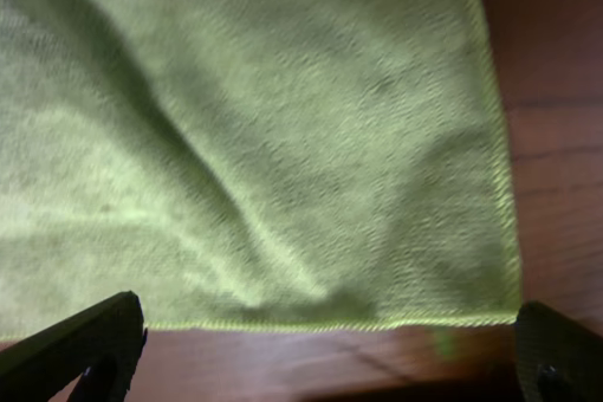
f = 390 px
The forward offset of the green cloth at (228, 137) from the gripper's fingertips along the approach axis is 2.8 inches.
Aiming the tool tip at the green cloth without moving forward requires 1.5 inches to the left and 1.1 inches up.
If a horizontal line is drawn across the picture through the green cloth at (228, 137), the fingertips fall below it.
